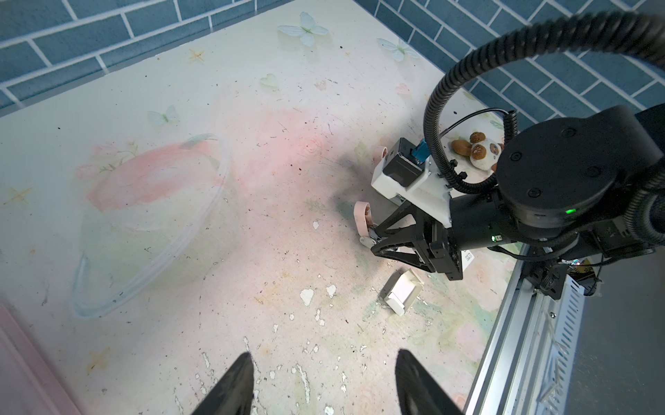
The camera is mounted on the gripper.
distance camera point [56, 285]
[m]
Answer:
0.261
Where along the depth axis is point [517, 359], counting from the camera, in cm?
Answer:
35.3
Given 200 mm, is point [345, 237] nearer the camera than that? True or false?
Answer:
False
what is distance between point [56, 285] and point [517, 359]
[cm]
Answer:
61.3
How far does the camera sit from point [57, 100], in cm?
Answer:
34.0
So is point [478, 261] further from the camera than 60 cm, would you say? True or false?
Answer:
False
